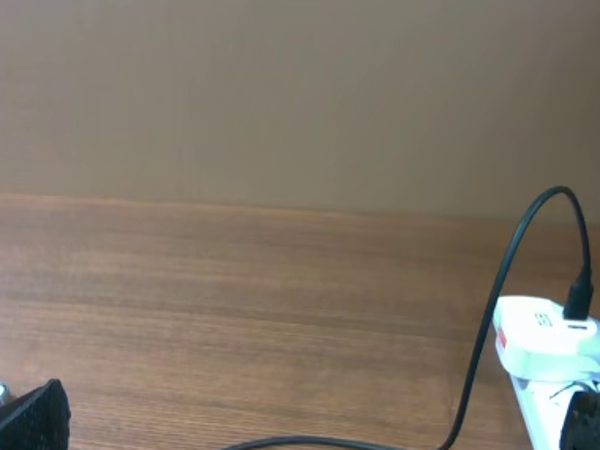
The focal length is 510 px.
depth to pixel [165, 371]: 377 mm
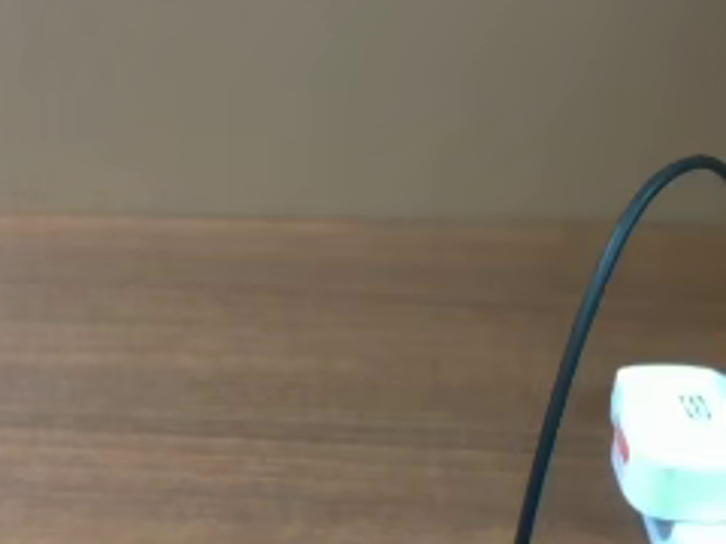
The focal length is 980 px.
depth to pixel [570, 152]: 629 mm
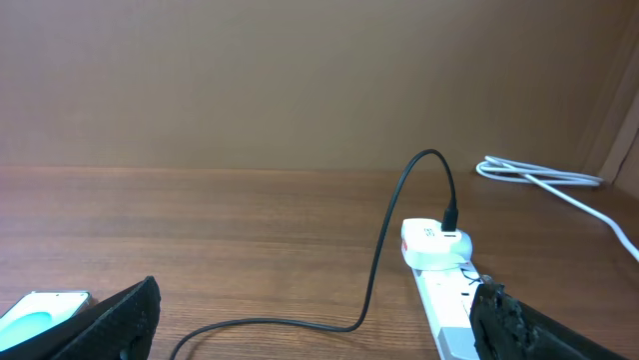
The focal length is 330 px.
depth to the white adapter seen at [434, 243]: 339 mm
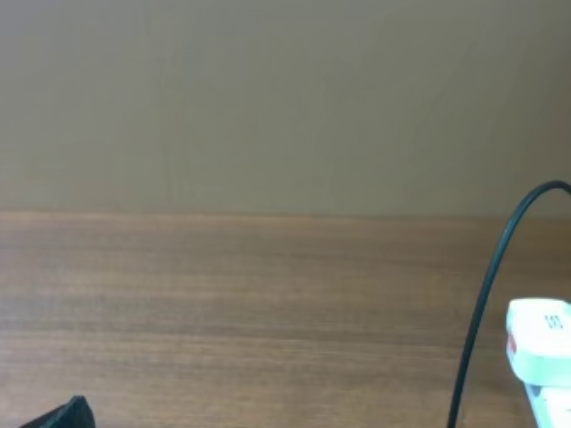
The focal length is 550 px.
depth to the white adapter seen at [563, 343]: 316 mm
